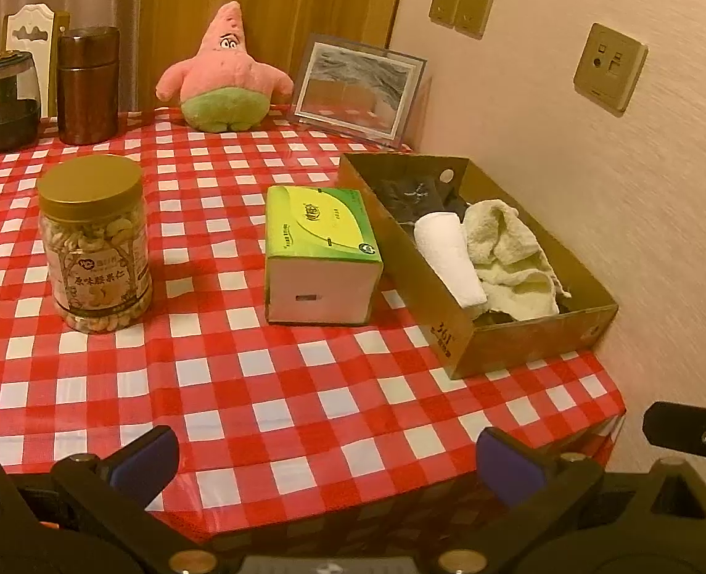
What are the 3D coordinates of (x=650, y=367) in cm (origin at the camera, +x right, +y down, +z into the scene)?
(31.9, 8.0, 41.1)

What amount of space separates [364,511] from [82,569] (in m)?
0.30

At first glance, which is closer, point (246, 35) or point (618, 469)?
point (618, 469)

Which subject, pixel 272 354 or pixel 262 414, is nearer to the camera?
pixel 262 414

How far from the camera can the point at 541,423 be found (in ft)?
1.28

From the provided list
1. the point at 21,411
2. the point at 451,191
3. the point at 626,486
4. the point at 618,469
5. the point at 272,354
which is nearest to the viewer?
the point at 626,486

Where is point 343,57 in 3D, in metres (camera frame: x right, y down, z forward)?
(-0.013, -0.417, 0.760)

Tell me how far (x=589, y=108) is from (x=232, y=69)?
54.5 cm

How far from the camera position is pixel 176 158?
65.6 centimetres

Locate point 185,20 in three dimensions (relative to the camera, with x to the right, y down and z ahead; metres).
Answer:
(-0.303, -0.508, 0.719)

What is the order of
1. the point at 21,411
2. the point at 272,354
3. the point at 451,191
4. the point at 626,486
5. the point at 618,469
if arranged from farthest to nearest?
1. the point at 451,191
2. the point at 618,469
3. the point at 272,354
4. the point at 21,411
5. the point at 626,486

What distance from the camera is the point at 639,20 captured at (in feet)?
1.20

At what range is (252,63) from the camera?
0.72m

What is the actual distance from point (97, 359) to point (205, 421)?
0.12 m

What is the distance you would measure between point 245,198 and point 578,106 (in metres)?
0.44

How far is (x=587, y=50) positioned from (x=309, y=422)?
0.51 m

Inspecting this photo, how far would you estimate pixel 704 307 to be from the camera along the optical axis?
34.9 cm

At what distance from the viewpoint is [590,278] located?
0.49m

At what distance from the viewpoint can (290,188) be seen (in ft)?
1.52

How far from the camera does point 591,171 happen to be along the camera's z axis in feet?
1.56

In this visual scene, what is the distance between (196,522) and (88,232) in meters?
0.23

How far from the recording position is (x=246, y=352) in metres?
0.39

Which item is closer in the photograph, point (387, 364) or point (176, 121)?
point (387, 364)
